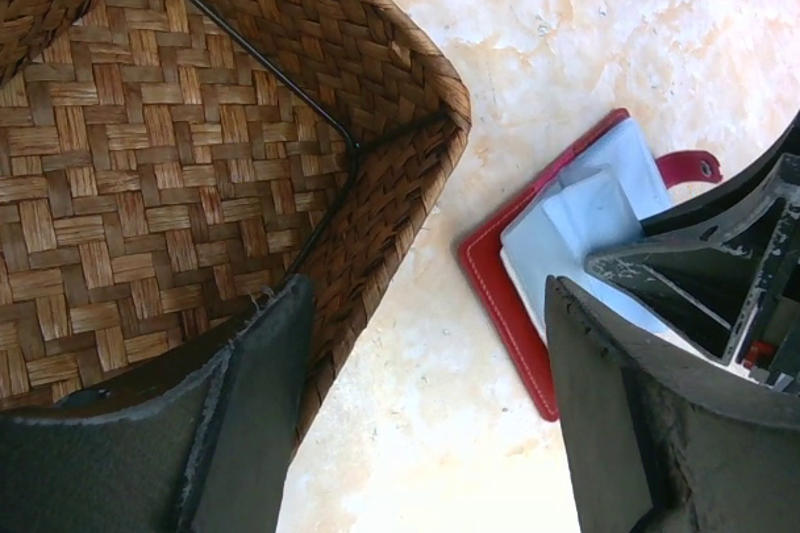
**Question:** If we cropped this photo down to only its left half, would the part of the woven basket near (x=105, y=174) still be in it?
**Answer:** Yes.

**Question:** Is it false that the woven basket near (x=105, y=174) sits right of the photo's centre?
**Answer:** Yes.

